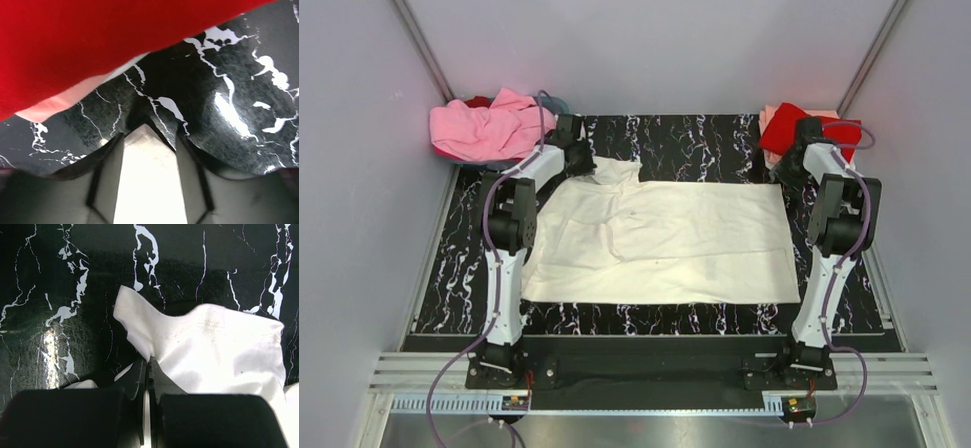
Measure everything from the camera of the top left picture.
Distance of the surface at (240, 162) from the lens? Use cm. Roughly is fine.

15 cm

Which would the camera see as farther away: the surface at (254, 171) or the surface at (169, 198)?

The surface at (169, 198)

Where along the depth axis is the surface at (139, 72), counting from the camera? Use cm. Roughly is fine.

13 cm

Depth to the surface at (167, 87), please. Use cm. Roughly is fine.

14 cm

